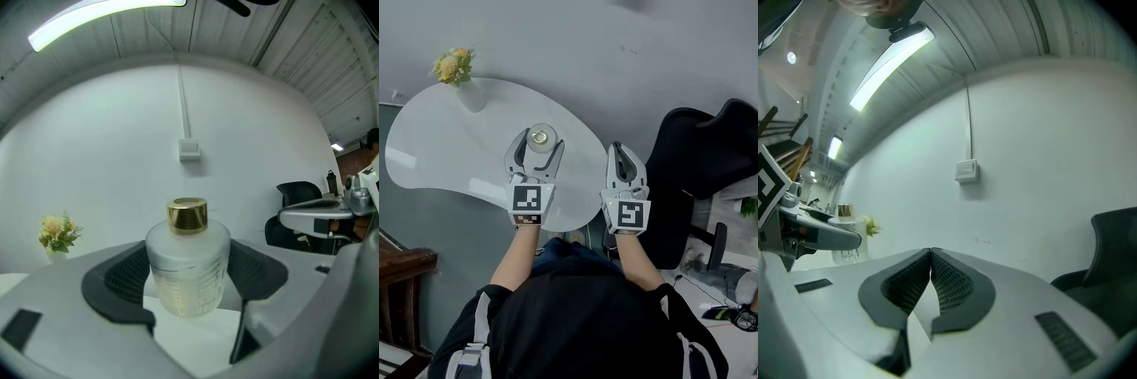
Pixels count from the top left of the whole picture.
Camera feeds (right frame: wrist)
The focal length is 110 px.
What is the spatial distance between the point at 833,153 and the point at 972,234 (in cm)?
312.4

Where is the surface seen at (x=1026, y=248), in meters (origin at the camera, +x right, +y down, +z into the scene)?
(0.245, 0.181, 0.290)

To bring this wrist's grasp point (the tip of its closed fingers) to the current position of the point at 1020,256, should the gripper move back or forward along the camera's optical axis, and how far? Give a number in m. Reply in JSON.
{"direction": "forward", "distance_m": 0.184}

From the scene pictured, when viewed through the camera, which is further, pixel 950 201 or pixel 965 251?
pixel 950 201

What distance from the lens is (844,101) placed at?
92.1cm

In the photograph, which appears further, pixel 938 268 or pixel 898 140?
pixel 898 140

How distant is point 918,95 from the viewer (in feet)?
3.343

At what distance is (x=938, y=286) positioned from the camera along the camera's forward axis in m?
0.086

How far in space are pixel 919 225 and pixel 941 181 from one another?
0.241 m

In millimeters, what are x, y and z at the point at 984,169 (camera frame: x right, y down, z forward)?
(158, -85, 461)

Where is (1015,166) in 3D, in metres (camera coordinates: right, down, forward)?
(0.262, -0.085, 0.399)

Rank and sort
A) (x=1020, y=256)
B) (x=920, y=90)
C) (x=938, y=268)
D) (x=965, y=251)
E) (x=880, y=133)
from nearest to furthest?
(x=938, y=268) → (x=1020, y=256) → (x=965, y=251) → (x=920, y=90) → (x=880, y=133)

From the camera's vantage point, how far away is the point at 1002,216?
14.41 inches

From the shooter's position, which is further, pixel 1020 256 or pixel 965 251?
pixel 965 251

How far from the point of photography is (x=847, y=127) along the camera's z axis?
1.371 m

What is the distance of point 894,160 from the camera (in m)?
0.897

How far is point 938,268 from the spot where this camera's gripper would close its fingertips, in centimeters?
3.0

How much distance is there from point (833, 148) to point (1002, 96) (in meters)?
2.925

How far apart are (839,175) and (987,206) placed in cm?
456.1

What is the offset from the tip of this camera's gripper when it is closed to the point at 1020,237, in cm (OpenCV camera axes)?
(25.3, 9.9, 20.7)

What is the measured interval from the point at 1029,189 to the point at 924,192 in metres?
0.464

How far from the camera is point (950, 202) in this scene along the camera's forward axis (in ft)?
1.590

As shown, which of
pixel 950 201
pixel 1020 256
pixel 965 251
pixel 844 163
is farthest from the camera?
pixel 844 163

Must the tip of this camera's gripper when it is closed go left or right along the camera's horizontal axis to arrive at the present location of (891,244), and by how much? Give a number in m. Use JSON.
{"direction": "left", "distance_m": 0.302}

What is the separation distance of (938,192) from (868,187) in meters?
0.922

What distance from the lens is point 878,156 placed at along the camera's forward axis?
1.149 metres

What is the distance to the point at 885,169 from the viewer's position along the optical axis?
91.9 centimetres
